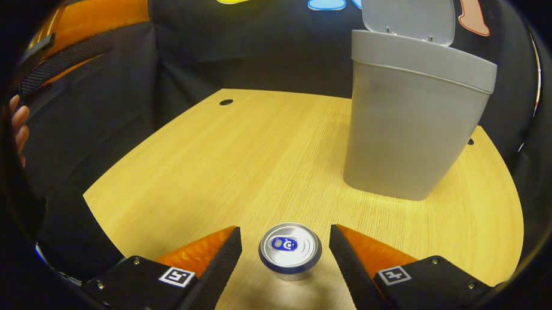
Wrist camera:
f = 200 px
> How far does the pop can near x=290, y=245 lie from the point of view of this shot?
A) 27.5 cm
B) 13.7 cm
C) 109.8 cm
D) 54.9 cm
B
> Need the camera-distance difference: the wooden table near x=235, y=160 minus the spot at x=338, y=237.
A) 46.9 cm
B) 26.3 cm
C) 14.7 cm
B
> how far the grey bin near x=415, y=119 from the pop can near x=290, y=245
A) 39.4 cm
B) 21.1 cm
B
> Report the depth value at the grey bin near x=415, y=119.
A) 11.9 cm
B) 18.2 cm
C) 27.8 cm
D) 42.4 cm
B
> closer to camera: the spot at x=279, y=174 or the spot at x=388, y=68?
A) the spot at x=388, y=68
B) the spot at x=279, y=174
A
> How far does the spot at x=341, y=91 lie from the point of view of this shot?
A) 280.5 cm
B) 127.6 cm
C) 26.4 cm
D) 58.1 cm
D
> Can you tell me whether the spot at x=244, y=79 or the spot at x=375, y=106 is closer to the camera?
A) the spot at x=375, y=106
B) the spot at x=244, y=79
A
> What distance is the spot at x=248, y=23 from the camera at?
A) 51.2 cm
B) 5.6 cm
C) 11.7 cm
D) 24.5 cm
A
